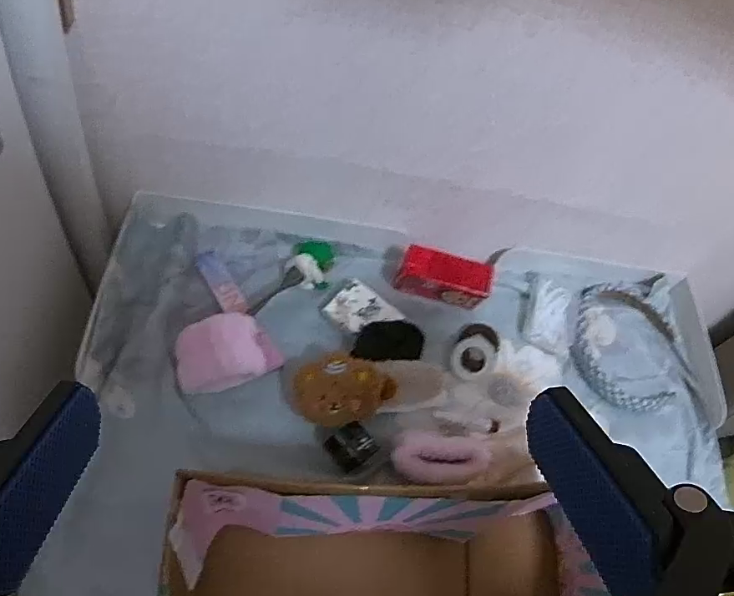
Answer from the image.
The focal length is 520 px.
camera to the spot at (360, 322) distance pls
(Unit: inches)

19.3

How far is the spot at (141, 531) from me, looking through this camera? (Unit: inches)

13.4

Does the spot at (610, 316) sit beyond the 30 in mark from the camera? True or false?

False.

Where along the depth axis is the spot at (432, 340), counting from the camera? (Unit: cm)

50.7

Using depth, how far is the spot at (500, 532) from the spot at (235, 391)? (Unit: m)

0.267

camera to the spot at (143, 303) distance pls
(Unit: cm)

42.4

